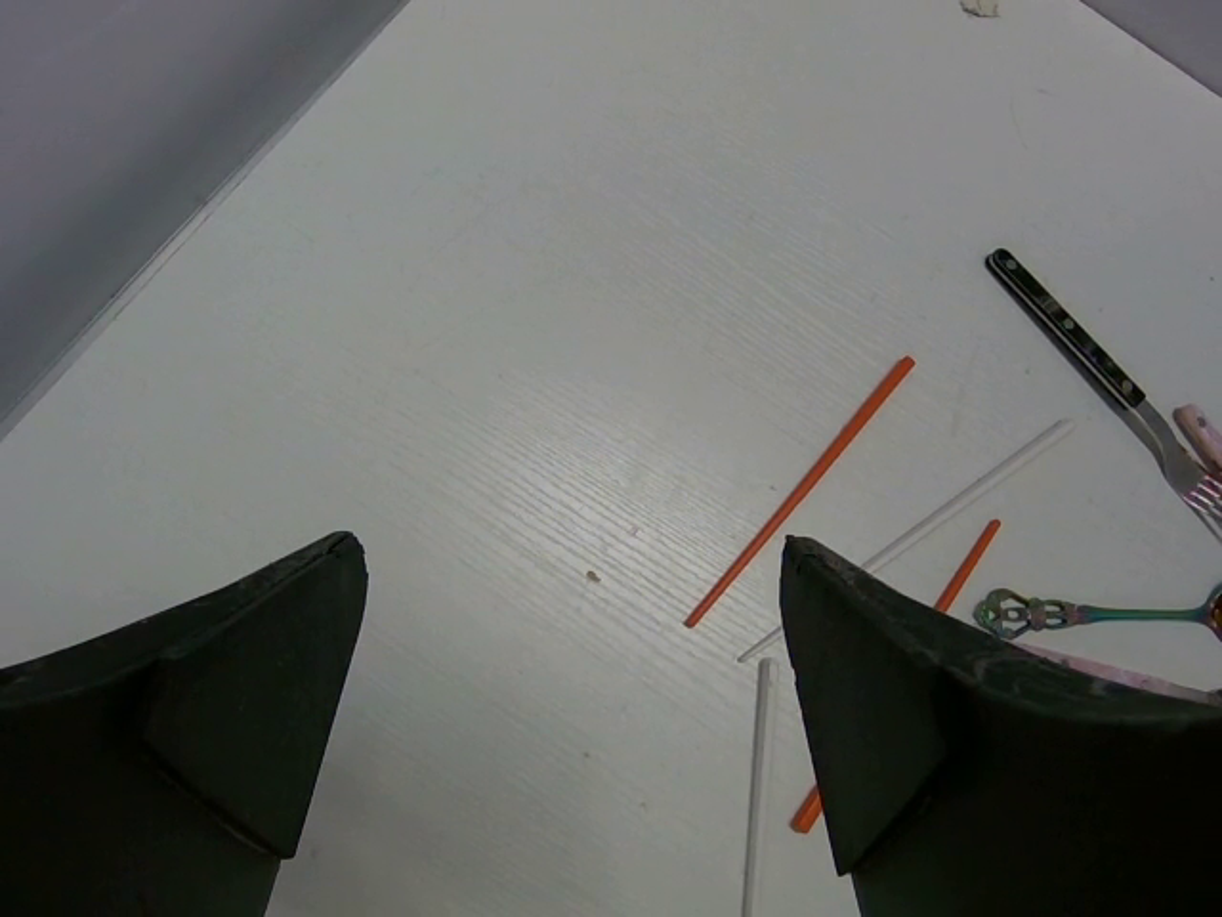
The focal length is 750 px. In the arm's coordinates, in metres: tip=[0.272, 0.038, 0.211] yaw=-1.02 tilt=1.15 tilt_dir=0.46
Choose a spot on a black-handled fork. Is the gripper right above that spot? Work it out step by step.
Black-handled fork: pixel (1198, 488)
Spot straight below the gripper: (498, 614)
Offset right in the image: about 0.386 m
Offset up in the image: about 0.074 m
Image right, in the arm's axes = (cos(yaw), sin(yaw)) = (cos(-1.02), sin(-1.02)) = (0.523, -0.852)
Image up, in the arm's axes = (-sin(yaw), cos(yaw)) = (0.852, 0.523)
Move = offset right * image right + offset up * image up = 0.386 * (0.523, -0.852) + 0.074 * (0.852, 0.523) = (0.265, -0.290) m
Goal = tip + move = (0.272, 0.038) + (0.265, -0.290) = (0.537, -0.252) m
Length of the move = sqrt(0.265^2 + (-0.290)^2) = 0.393 m
Lined up (within 0.02 m)? 0.393 >= 0.02, so no
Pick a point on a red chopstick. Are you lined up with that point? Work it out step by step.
Red chopstick: pixel (905, 363)
Spot straight below the gripper: (498, 614)
Offset right in the image: about 0.212 m
Offset up in the image: about 0.135 m
Image right, in the arm's axes = (cos(yaw), sin(yaw)) = (cos(-1.02), sin(-1.02)) = (0.523, -0.852)
Image up, in the arm's axes = (-sin(yaw), cos(yaw)) = (0.852, 0.523)
Move = offset right * image right + offset up * image up = 0.212 * (0.523, -0.852) + 0.135 * (0.852, 0.523) = (0.226, -0.110) m
Goal = tip + move = (0.272, 0.038) + (0.226, -0.110) = (0.498, -0.072) m
Length of the move = sqrt(0.226^2 + (-0.110)^2) = 0.251 m
Lined up (within 0.02 m)? 0.251 >= 0.02, so no
